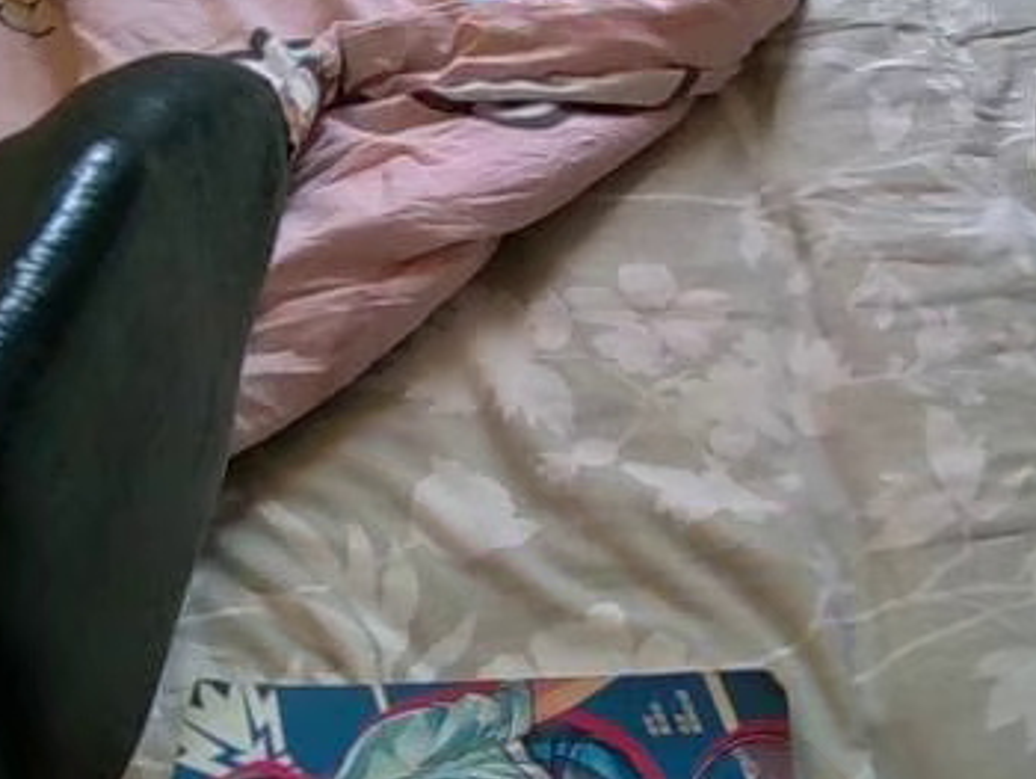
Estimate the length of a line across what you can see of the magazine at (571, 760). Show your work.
Physical size ≈ 15.2 cm
Edge pixels: (171, 769), (793, 756)
Size in pixels = √((793 - 171)² + (769 - 756)²) = 622 px
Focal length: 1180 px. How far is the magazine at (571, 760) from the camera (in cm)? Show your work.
Depth = focal length · physical size / size in pixels = 1180 · 15.2 / 622 = 28.8 cm
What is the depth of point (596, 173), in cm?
43.9
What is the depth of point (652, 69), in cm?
45.6
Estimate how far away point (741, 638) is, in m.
0.32
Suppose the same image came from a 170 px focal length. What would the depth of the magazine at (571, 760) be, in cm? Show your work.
Depth = focal length · physical size / size in pixels = 170 · 15.2 / 622 = 4.2 cm
